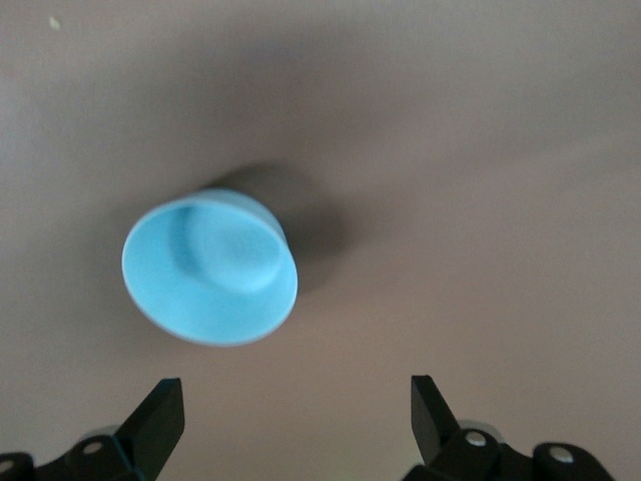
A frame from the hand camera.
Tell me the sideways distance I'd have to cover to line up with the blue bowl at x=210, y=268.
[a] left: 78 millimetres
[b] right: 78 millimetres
a
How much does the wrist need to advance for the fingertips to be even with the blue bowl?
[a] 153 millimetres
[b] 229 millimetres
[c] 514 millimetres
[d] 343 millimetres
a
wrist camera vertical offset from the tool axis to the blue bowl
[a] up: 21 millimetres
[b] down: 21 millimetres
a
